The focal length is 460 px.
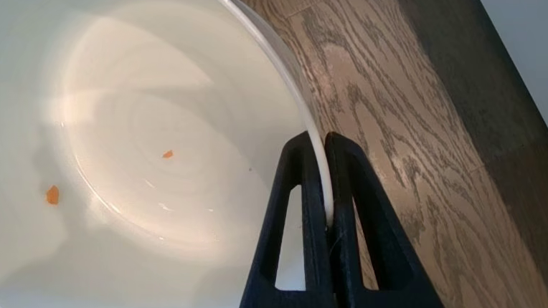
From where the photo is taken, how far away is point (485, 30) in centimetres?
65.2

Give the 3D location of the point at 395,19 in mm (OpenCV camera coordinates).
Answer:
(172, -190, 656)

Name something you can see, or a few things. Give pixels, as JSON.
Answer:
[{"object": "dish", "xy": [97, 139]}]

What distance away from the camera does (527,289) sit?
62.8 cm

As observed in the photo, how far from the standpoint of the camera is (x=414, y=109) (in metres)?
0.645

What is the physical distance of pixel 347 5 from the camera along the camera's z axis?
0.659 meters

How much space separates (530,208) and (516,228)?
0.035 metres

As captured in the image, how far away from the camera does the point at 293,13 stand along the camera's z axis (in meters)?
0.658

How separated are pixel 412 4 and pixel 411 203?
282 mm

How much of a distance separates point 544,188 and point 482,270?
145 millimetres

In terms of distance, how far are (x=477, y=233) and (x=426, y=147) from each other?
0.138 m

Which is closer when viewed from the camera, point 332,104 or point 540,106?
point 540,106

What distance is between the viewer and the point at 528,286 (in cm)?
62.9

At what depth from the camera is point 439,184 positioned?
0.637 meters

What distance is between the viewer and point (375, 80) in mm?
649

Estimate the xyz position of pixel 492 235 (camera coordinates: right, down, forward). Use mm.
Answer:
(303, 113, 632)
